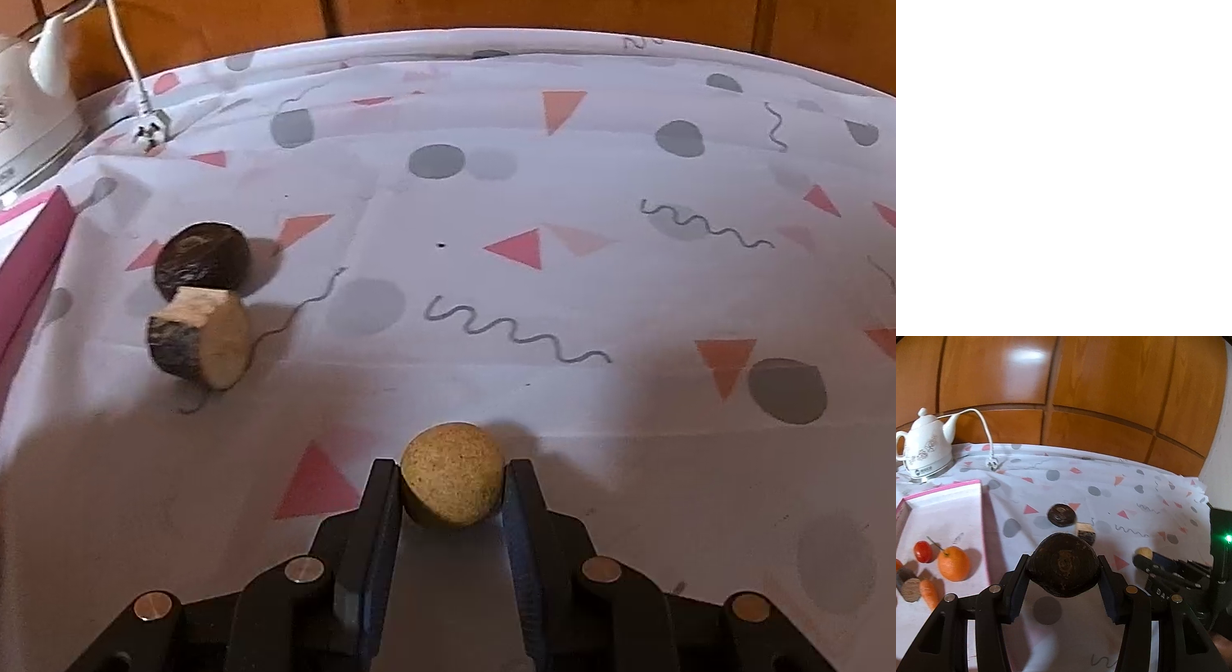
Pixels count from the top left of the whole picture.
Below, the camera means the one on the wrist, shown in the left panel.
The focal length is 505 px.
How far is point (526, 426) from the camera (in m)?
0.15
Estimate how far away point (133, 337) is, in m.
0.18
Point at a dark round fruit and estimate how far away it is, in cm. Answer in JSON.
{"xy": [202, 257], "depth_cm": 18.4}
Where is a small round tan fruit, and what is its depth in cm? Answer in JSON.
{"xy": [451, 476], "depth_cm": 11.1}
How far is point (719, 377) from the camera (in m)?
0.15
